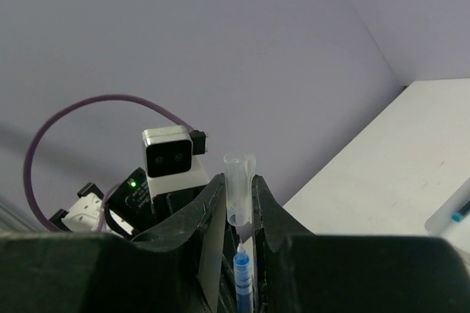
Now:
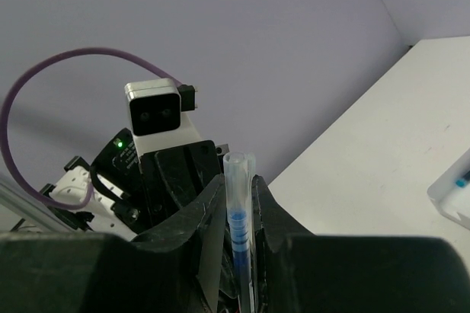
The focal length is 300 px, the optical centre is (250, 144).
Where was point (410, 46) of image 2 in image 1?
[405, 86]
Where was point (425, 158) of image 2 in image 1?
[422, 193]
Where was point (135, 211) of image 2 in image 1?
hidden
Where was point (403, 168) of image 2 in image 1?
[401, 203]
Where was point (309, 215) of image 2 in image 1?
hidden
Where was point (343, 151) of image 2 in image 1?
[344, 185]
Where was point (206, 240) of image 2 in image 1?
on the gripper
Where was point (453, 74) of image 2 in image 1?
[446, 113]
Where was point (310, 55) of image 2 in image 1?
[311, 94]
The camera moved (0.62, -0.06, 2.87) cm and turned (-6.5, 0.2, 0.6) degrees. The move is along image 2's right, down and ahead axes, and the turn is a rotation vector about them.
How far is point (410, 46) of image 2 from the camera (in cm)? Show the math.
Same point in image 1: (405, 86)
Lens distortion: small
Corrected for the turn = (405, 86) rotated by (6.5, -0.2, -0.6) degrees = (407, 48)
Shift in x = 407 − 410 = -3 px, too small to triangulate
Estimated depth ≈ 86.3 cm
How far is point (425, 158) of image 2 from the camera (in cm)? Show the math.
Same point in image 1: (422, 193)
Lens distortion: small
Corrected for the turn = (422, 193) rotated by (6.5, -0.2, -0.6) degrees = (419, 157)
Shift in x = 419 − 425 = -6 px, too small to triangulate
Estimated depth ≈ 52.0 cm
